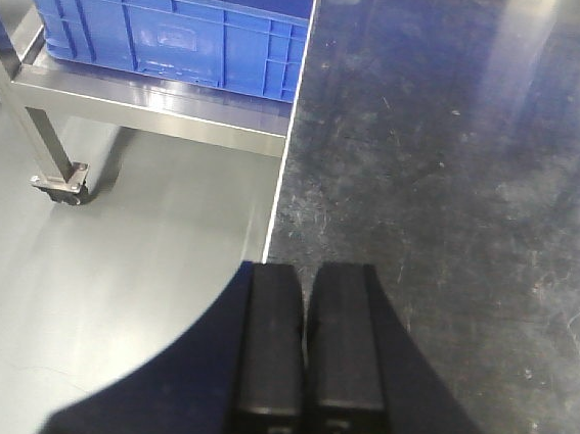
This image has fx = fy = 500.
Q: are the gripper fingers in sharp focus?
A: No, they look blurry compared with the scratched dark surface behind them.
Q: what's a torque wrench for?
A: It tightens a fastener to a set torque so it isn't over- or under-tightened.
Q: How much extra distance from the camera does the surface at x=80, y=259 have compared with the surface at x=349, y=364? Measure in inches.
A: 39.9 in
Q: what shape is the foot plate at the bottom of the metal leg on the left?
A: flat and roughly rectangular
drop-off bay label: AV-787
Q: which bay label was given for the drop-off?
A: AV-787
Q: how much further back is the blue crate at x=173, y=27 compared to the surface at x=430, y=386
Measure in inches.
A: 24.6 in
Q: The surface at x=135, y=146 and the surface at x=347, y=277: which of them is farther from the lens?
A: the surface at x=135, y=146
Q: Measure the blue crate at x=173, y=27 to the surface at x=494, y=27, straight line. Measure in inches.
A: 19.5 in
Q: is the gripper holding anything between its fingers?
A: No, there's nothing held between the fingers.
